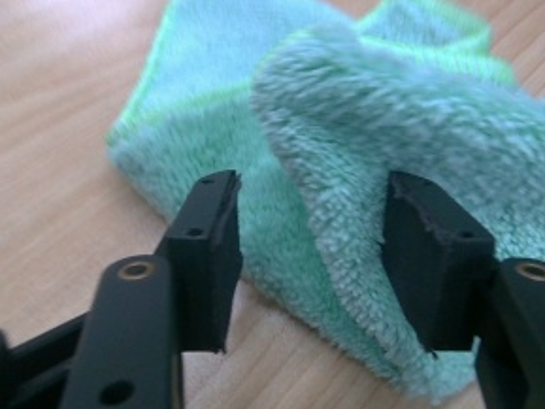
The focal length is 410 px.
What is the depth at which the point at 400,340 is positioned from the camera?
104 millimetres

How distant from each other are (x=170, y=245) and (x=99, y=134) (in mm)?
102

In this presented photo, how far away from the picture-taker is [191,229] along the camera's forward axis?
0.081 meters

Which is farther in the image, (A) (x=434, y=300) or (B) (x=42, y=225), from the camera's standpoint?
(B) (x=42, y=225)

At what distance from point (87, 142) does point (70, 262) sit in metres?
0.048

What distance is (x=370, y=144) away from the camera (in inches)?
4.01

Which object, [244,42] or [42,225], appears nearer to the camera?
[42,225]

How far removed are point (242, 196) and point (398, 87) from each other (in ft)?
0.204

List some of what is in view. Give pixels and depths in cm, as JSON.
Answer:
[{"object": "cloth", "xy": [453, 146], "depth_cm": 9.6}]

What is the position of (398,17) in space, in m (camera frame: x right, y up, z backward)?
(0.056, 0.083, -0.180)

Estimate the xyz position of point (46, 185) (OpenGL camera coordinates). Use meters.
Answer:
(-0.083, 0.007, -0.152)

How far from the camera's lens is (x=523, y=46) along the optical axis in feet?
0.588

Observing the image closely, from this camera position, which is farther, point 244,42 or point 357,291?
point 244,42

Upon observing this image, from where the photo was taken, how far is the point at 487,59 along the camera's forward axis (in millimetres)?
171

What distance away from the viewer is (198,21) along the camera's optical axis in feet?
0.584

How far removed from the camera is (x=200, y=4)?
0.181 meters

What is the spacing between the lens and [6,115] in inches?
6.51

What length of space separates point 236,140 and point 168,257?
3.08 inches
